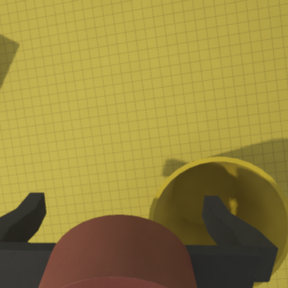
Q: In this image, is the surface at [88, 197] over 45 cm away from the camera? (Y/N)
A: N
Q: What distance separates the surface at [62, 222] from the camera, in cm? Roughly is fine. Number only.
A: 29
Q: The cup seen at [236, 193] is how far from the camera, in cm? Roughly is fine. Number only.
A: 27
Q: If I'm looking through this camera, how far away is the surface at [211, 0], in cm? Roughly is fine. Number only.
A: 26
